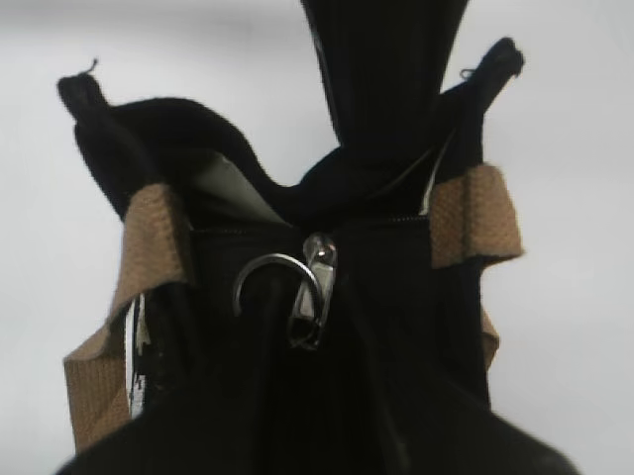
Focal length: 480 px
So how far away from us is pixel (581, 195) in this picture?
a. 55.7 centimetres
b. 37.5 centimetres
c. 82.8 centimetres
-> b
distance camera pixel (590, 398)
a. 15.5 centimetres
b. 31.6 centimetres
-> b
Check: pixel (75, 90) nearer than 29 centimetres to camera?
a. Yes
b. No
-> a
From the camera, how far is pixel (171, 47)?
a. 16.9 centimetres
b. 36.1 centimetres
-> b
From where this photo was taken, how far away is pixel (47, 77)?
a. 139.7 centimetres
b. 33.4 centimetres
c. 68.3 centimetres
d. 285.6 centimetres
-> b
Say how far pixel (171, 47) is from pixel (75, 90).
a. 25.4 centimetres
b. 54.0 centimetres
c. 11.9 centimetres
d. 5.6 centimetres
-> a
